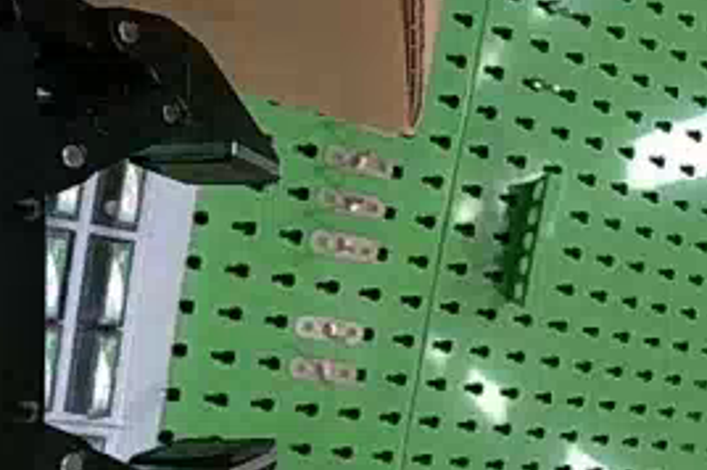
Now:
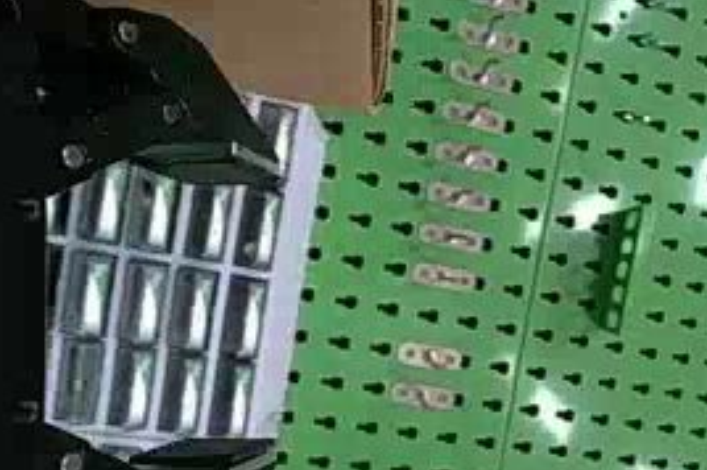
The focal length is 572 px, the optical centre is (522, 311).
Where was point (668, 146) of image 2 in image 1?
[578, 117]
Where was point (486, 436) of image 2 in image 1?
[391, 412]
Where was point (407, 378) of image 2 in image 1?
[305, 353]
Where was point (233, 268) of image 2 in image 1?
[91, 227]
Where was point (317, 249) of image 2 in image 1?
[204, 213]
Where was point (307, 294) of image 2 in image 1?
[193, 262]
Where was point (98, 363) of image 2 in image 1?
out of view
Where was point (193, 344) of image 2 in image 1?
[48, 312]
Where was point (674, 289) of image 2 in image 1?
[584, 261]
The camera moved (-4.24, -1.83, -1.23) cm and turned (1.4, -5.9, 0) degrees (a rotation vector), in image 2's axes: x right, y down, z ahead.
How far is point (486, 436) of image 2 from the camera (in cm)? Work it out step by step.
Match in image 1: (391, 412)
Lens distortion: small
Without the rotation = (391, 412) rotated by (-1.4, 5.9, 0) degrees = (451, 425)
Parallax in x = 451 − 486 = -35 px
Pixels from centre = 451 − 522 = -71 px
Depth = (focal length × move right − pixels from centre × move ahead) / parallax = (572 × (-4.24) − (-71) × (-1.23)) / (-35) = (-2425.28 − 87.33) / (-35) = -2512.61 / (-35) = 71.8 cm
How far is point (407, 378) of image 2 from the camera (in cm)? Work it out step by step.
Match in image 1: (305, 353)
Lens distortion: small
Without the rotation = (305, 353) rotated by (-1.4, 5.9, 0) degrees = (370, 365)
Parallax in x = 370 − 407 = -37 px
Pixels from centre = 370 − 522 = -152 px
Depth = (focal length × move right − pixels from centre × move ahead) / parallax = (572 × (-4.24) − (-152) × (-1.23)) / (-37) = (-2425.28 − 186.96) / (-37) = -2612.24 / (-37) = 70.6 cm
